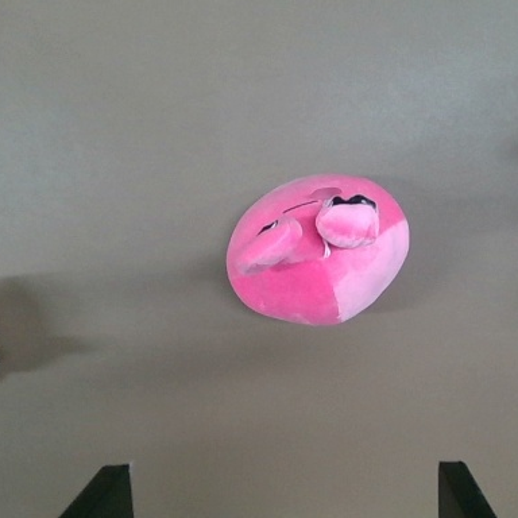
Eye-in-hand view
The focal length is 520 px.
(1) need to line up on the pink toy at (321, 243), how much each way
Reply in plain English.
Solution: Relative to where the gripper currently aims, the pink toy at (321, 243) lies 0.015 m right and 0.060 m up.
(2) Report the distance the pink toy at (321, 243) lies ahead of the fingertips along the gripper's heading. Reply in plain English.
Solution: The pink toy at (321, 243) lies ahead of the gripper tips, along the gripper axis, by 0.293 m.
